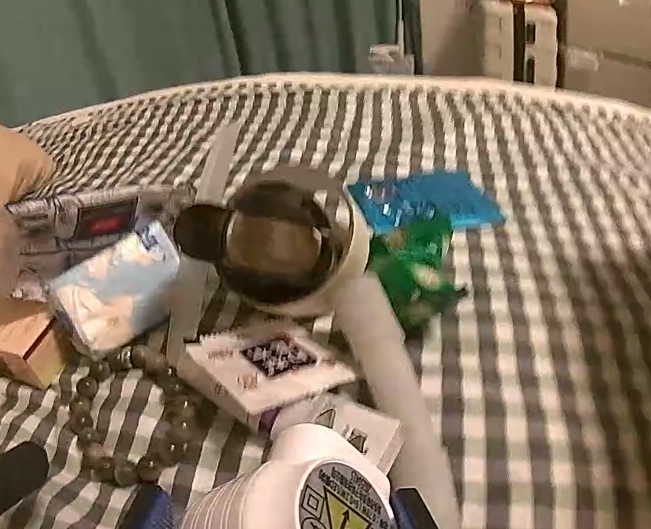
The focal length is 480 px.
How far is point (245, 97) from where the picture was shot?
1.752 ft

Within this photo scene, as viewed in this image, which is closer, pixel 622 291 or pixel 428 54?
pixel 622 291

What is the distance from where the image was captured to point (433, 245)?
251mm

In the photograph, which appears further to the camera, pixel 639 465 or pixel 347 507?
pixel 639 465

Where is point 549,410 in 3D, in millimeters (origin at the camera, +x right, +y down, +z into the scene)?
(101, 60, 192)

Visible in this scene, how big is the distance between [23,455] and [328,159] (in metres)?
0.322

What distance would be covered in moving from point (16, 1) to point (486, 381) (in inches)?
56.49

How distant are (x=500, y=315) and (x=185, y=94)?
1.623 ft

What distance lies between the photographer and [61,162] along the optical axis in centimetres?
51.8

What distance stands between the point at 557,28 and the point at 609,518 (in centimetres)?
174.7

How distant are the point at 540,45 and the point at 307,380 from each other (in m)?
1.673

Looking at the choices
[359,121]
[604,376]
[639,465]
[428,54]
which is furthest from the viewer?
[428,54]

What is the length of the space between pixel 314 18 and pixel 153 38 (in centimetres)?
73.2

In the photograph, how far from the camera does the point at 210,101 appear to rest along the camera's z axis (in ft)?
1.789

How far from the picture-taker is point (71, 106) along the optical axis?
50.04 inches

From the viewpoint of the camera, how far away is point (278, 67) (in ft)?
7.154

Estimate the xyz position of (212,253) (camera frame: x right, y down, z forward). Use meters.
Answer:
(-0.052, -0.006, 0.221)

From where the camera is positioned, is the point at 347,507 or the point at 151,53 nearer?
the point at 347,507

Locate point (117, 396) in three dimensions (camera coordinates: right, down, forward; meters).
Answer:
(-0.108, 0.065, 0.226)

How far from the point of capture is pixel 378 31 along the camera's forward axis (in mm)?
1988

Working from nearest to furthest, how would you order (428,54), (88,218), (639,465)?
(639,465) → (88,218) → (428,54)

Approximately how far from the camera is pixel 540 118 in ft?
1.426

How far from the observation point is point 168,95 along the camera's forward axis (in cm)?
59.2
